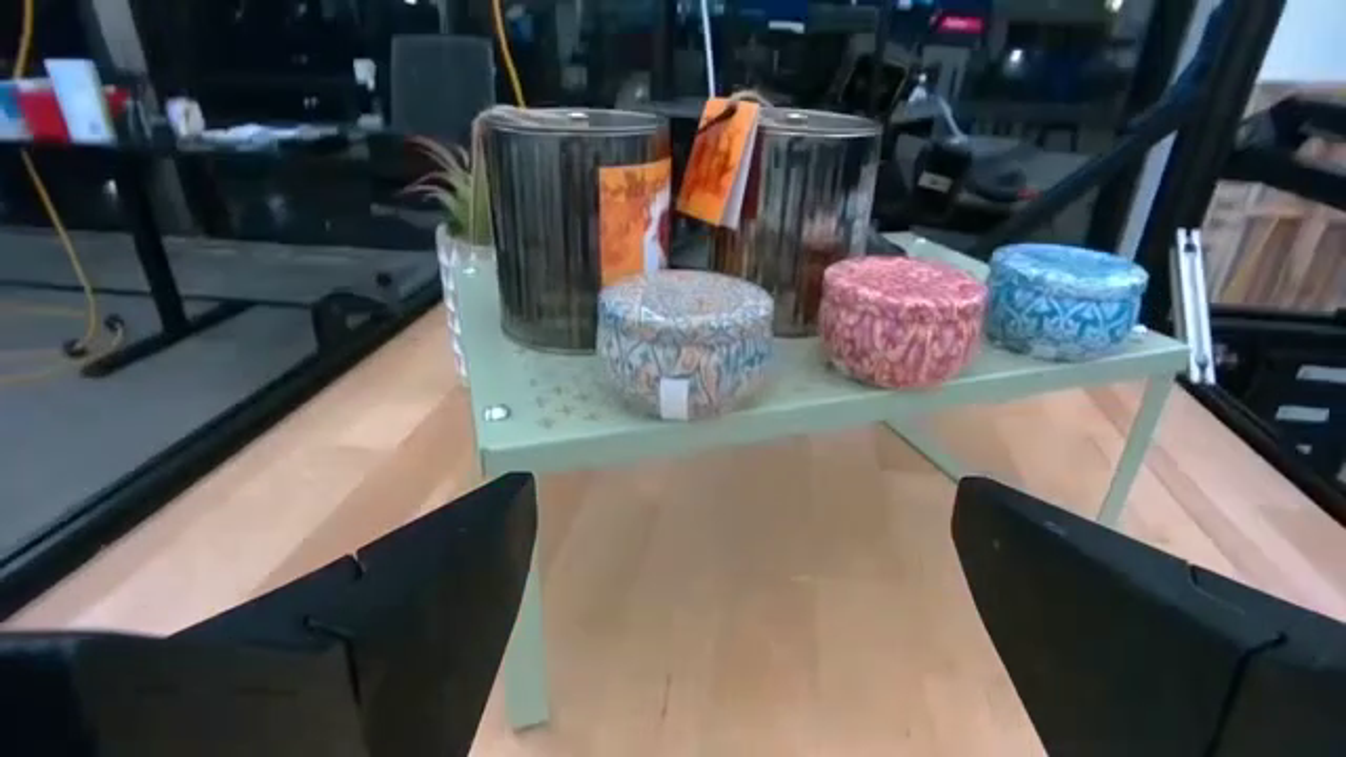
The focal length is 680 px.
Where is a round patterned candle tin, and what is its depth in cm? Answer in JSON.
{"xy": [684, 318], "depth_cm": 21.7}
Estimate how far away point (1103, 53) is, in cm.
276.0
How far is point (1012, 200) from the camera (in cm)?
96.1
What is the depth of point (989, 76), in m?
2.831
